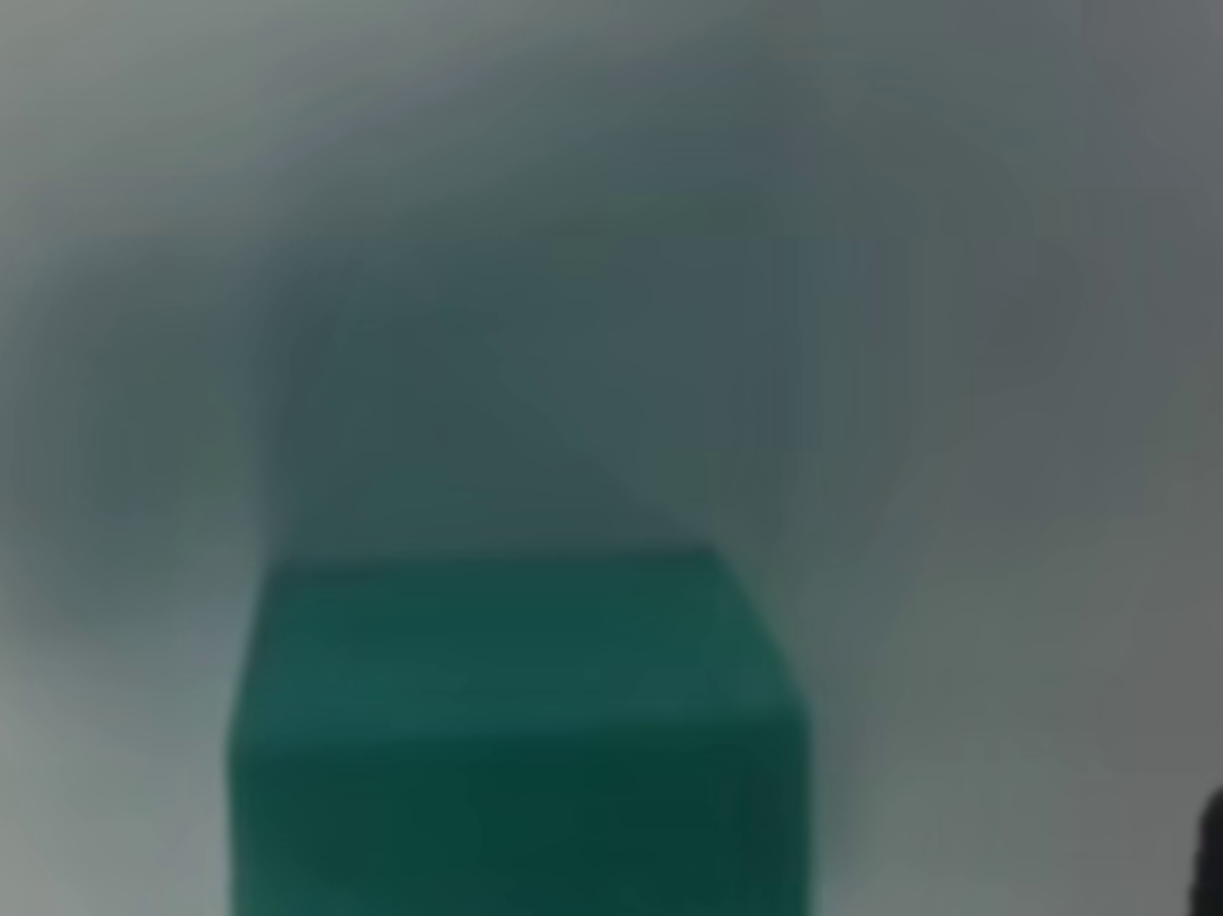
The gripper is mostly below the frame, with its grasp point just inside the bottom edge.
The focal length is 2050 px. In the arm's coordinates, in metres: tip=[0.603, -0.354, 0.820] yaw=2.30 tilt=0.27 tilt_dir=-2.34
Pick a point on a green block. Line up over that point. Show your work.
Green block: at (520, 776)
Spot straight below the gripper: (435, 851)
Offset right in the picture: about 0.005 m
Offset up in the picture: about 0.005 m
Picture right, in the arm's axes = (cos(yaw), sin(yaw)) = (cos(2.30), sin(2.30)) = (-0.666, 0.746)
Picture up, in the arm's axes = (-sin(yaw), cos(yaw)) = (-0.746, -0.666)
Move = offset right * picture right + offset up * picture up = 0.005 * (-0.666, 0.746) + 0.005 * (-0.746, -0.666) = (-0.007, 0.000) m
Goal = tip + move = (0.603, -0.354) + (-0.007, 0.000) = (0.596, -0.354) m
Distance to move = sqrt((-0.007)^2 + 0.000^2) = 0.007 m
Already lined up (within 0.02 m)? 0.007 < 0.02, so yes
